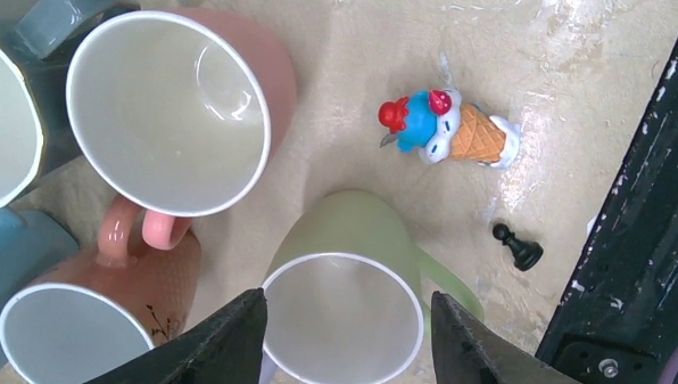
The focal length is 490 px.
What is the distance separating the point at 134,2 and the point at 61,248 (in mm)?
185

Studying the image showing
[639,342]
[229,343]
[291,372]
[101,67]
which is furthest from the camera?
[639,342]

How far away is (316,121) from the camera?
0.972 feet

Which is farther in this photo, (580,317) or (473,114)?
(580,317)

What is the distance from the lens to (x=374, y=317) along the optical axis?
28.4cm

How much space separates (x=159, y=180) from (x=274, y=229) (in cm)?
11.8

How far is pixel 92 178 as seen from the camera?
329 mm

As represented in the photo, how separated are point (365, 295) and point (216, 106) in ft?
0.491

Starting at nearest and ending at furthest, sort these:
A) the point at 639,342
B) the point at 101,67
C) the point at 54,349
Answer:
the point at 101,67, the point at 54,349, the point at 639,342

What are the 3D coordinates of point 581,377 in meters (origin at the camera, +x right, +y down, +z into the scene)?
(0.176, 0.134, 0.333)

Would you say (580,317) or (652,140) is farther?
(580,317)

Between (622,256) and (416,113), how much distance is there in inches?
6.81

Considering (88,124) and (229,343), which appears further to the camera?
(88,124)

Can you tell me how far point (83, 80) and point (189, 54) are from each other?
94mm

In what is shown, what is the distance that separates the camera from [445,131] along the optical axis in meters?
0.249

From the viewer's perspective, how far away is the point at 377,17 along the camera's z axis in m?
0.271

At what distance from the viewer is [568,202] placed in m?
0.296

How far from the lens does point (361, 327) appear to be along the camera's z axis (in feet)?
0.911

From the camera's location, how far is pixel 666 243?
294 mm

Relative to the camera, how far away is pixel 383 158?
0.300 metres

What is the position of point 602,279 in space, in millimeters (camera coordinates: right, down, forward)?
(176, 58, 311)

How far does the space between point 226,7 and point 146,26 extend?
0.293ft

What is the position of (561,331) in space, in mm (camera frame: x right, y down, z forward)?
(158, 98, 330)
